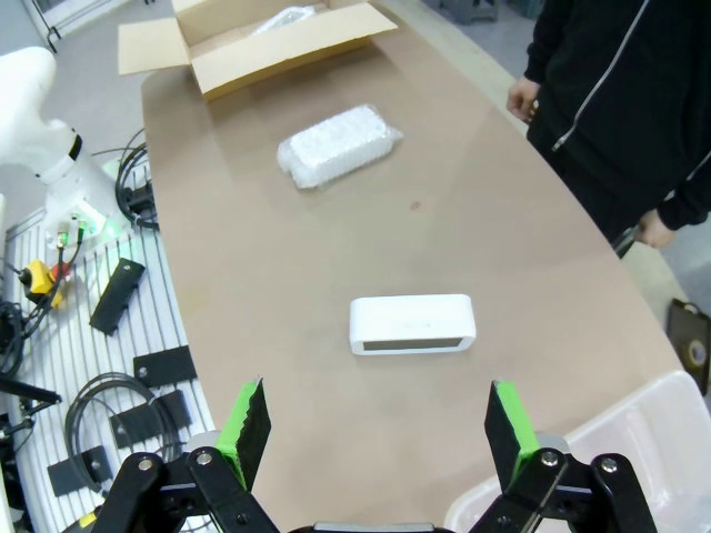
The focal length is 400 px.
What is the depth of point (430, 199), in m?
0.57
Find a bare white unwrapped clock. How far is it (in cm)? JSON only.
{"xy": [411, 322], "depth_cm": 41.4}
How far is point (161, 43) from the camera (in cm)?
62.3
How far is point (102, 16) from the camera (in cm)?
273.6
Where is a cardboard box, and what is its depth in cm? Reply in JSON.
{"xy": [283, 50], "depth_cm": 57.3}
